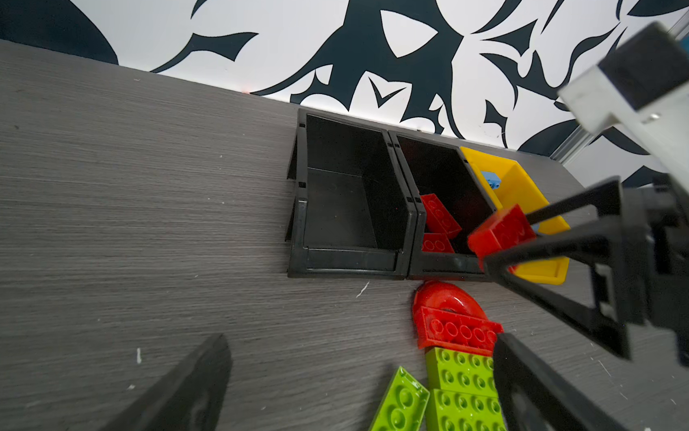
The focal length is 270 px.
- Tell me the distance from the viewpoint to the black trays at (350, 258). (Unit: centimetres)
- ~26.6 cm
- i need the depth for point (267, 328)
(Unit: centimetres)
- ~24.4 cm
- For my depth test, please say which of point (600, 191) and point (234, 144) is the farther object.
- point (234, 144)
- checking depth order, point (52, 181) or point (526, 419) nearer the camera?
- point (526, 419)
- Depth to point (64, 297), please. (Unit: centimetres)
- ~21.7 cm
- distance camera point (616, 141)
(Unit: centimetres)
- ~65.6 cm
